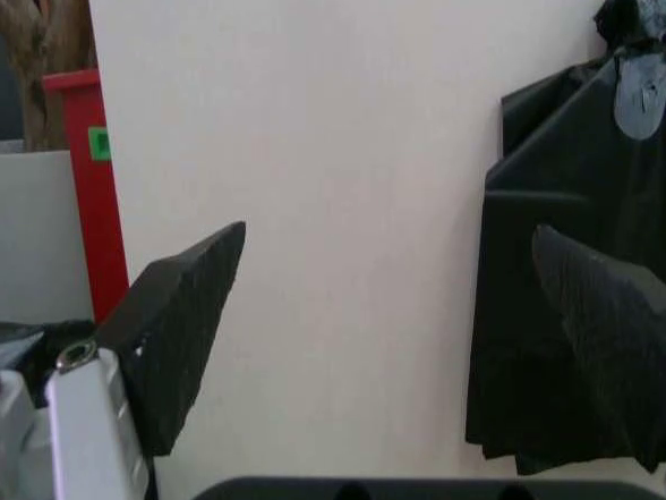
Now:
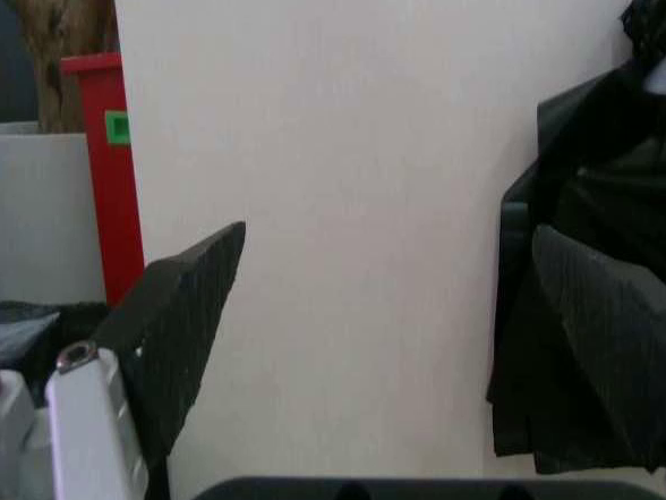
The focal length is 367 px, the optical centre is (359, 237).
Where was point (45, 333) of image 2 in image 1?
[30, 352]
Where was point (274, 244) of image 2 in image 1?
[256, 253]
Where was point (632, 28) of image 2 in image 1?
[605, 29]
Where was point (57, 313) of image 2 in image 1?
[41, 333]
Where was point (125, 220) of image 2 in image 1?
[111, 235]
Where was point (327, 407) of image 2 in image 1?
[314, 412]
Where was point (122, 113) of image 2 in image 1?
[104, 129]
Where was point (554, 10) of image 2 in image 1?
[524, 11]
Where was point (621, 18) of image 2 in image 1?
[594, 19]
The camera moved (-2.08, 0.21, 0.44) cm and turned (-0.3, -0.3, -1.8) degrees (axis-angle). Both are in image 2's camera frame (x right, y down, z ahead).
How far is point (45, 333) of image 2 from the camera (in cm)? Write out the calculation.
Same point in image 1: (30, 352)
Lens distortion: small, but non-square pixels can throw off triangulation
Depth ≈ 46.3 cm
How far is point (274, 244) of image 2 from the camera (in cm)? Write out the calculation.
Same point in image 1: (256, 253)
Lens distortion: small
With the camera's turn undone = (256, 253) rotated by (0.3, 0.3, 1.8) degrees = (258, 248)
Shift in x = 258 - 274 = -16 px
Pixels from centre = 258 - 359 = -101 px
Depth = (focal length × move right - pixels from centre × move ahead) / shift = (367 × (-2.08) - (-101) × 0.44) / (-16) = (-763.36 - (-44.44)) / (-16) = -718.92 / (-16) = 44.9 cm
